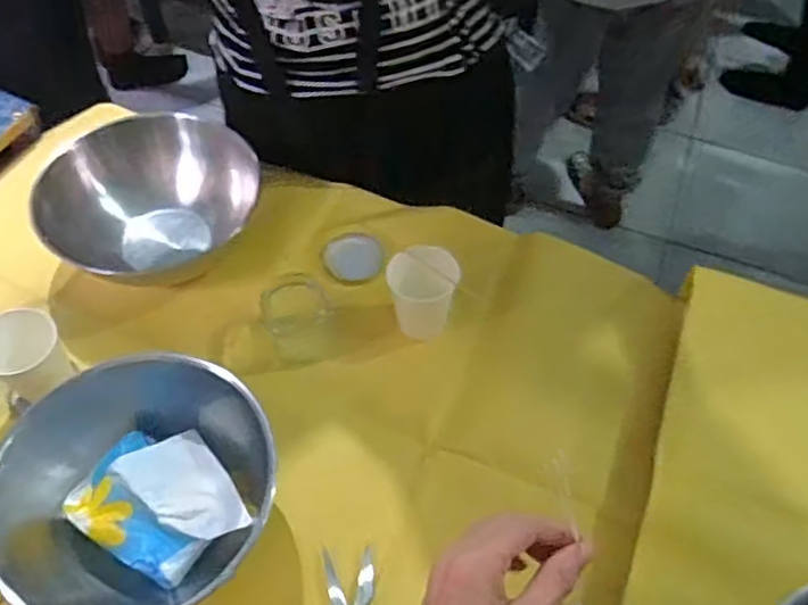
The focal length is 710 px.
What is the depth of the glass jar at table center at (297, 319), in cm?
75.1
